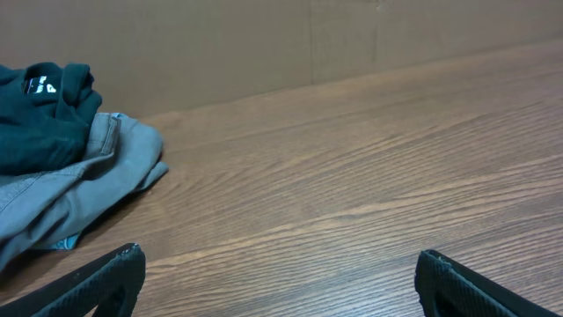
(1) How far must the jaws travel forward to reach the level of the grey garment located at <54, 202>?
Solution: approximately 165 mm
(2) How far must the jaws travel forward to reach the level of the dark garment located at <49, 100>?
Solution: approximately 248 mm
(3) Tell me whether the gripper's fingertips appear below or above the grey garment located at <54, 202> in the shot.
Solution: below
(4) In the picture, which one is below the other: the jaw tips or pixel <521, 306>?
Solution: pixel <521, 306>
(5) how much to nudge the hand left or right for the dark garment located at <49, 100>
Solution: left 265 mm
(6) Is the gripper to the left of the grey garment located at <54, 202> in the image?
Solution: no
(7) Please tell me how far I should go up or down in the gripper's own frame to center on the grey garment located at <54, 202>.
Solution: down 91 mm
